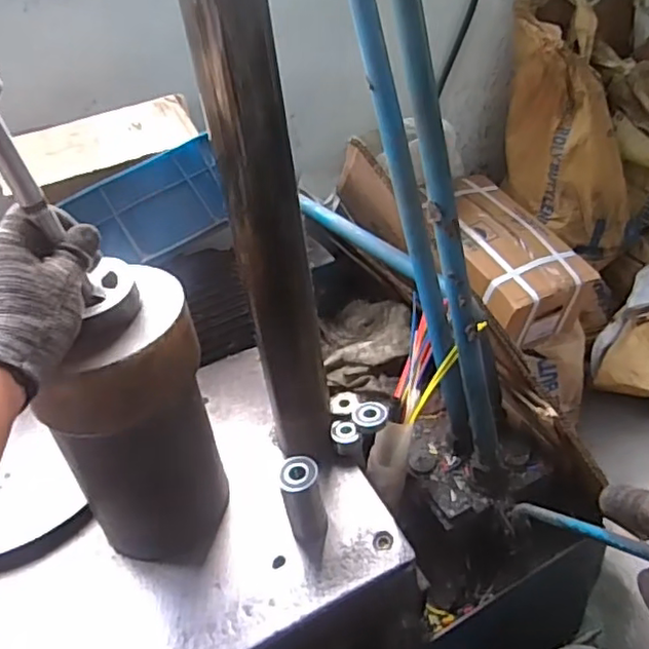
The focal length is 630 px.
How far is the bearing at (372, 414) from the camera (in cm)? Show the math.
Edges: (351, 416), (388, 416)
True span ≈ 4.2 cm
Span in the image = 388 - 351 = 37 px
Distance = focal length × true span / span in the image = 630 × 4.2 / 37 = 71.5 cm
